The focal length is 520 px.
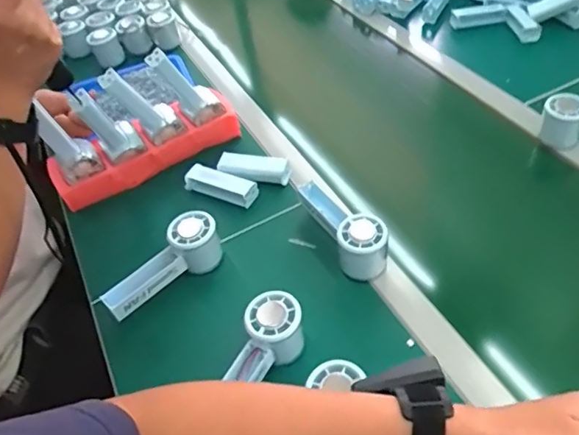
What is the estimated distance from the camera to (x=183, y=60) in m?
1.028

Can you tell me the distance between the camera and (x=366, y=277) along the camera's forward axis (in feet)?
2.004

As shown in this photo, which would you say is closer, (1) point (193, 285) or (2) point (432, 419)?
(2) point (432, 419)

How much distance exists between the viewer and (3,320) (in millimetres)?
738

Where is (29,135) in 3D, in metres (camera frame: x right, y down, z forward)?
(-0.276, -0.088, 0.567)

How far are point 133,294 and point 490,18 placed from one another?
0.831 metres

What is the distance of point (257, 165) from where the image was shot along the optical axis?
0.751 meters

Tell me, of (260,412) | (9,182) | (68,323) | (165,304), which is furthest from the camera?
(68,323)

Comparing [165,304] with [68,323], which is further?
[68,323]

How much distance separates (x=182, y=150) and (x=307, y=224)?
0.238m

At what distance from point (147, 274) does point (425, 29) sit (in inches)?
28.82

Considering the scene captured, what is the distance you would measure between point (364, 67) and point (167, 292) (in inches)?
45.39

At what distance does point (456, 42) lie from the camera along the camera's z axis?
1011 mm

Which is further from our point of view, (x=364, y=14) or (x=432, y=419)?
(x=364, y=14)

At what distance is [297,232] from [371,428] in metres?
0.401

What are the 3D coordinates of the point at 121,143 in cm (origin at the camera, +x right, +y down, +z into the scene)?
(-23.4, -10.5, 74.0)

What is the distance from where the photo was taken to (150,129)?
789 millimetres

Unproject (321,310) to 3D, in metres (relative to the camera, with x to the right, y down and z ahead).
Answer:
(0.039, 0.111, 0.633)

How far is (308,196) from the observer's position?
0.687 meters

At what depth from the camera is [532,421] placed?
0.327 meters

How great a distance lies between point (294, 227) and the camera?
716 millimetres

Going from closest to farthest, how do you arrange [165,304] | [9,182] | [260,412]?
[260,412] → [9,182] → [165,304]

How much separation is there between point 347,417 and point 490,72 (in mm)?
899
